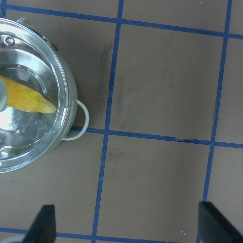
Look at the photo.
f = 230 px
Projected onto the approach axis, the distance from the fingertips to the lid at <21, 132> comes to 27.2 cm.
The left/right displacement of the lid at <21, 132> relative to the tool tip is 17.1 cm to the left.
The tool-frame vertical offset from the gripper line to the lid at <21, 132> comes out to 1.4 cm up.
